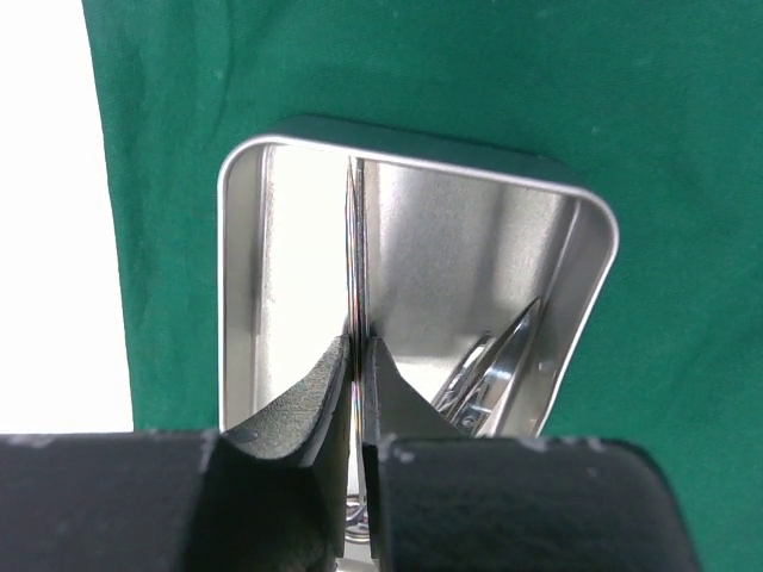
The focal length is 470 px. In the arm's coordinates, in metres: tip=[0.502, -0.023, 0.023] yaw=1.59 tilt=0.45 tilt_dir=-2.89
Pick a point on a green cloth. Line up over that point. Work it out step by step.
Green cloth: pixel (639, 92)
Where the gripper would land: (365, 338)
Offset right in the picture ≈ 0.065 m
Offset up in the picture ≈ 0.076 m
Picture right, in the arm's axes = (cos(yaw), sin(yaw)) = (cos(1.59), sin(1.59)) = (-0.019, 1.000)
Picture up, in the arm's axes = (-sin(yaw), cos(yaw)) = (-1.000, -0.019)
Move = offset right · picture right + offset up · picture up = 0.065 · (-0.019, 1.000) + 0.076 · (-1.000, -0.019) = (-0.077, 0.064) m
Goal = tip + move = (0.502, -0.023) + (-0.077, 0.064) = (0.425, 0.041) m
Distance to move = √((-0.077)² + 0.064²) = 0.100 m
Lined up before moving (within 0.02 m)? 0.100 ≥ 0.02, so no
